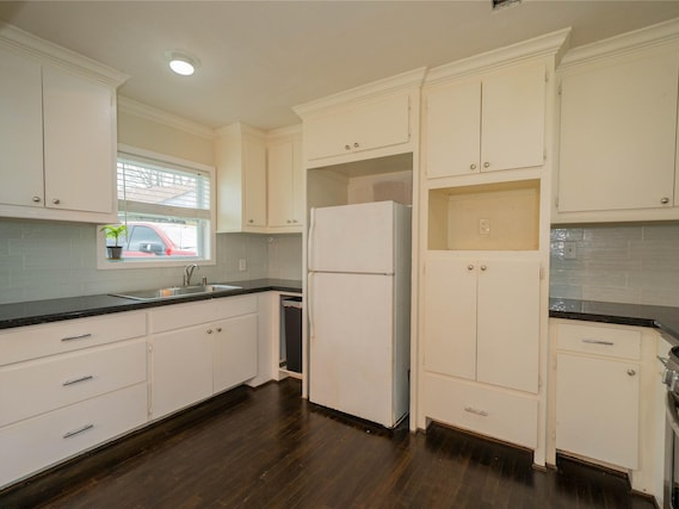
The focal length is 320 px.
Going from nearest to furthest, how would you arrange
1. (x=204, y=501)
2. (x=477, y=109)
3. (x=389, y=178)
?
(x=204, y=501)
(x=477, y=109)
(x=389, y=178)

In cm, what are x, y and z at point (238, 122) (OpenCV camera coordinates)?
(-95, -124, 300)

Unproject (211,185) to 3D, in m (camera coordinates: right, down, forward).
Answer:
(-1.27, -0.69, 3.19)

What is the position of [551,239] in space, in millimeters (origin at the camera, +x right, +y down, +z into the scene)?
(1537, -111, 2266)

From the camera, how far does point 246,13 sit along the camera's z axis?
1616 millimetres

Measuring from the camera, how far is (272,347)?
3043 mm

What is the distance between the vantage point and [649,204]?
1.74 meters

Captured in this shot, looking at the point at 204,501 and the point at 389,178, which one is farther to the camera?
the point at 389,178

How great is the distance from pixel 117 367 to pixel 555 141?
9.94ft

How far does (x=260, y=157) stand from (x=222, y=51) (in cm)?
132

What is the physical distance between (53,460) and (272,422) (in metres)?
1.21

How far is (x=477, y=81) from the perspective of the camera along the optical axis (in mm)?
1976

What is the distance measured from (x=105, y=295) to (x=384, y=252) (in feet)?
6.83

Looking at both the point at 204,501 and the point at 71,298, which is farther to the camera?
the point at 71,298

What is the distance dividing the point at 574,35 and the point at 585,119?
46 cm

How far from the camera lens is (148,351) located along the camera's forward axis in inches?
83.9

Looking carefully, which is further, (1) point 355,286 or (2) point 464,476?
(1) point 355,286

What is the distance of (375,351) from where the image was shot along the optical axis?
225cm

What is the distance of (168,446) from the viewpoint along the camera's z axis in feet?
6.71

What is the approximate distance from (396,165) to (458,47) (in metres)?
0.89

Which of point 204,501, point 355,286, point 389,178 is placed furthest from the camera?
point 389,178

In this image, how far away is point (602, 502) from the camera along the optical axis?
156 centimetres

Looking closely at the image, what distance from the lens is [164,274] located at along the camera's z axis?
283 cm
